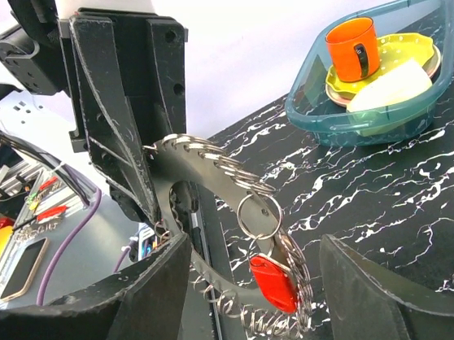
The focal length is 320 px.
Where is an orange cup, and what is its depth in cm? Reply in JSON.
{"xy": [351, 41], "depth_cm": 54.4}
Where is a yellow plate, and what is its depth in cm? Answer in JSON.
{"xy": [398, 48], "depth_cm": 61.6}
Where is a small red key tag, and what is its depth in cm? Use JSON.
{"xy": [277, 288], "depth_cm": 16.8}
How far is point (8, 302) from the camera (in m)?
0.671
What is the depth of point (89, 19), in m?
0.175
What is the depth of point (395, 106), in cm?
42.0
